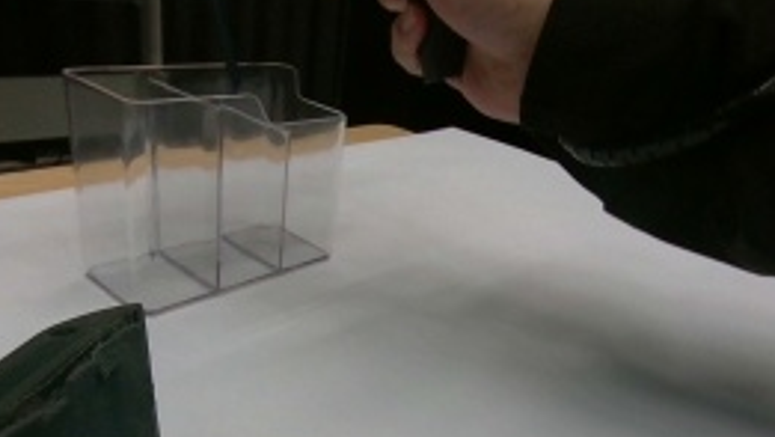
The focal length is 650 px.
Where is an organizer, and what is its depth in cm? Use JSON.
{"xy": [206, 150], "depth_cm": 29.4}
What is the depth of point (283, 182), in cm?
33.6
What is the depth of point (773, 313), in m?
0.423
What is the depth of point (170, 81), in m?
0.326
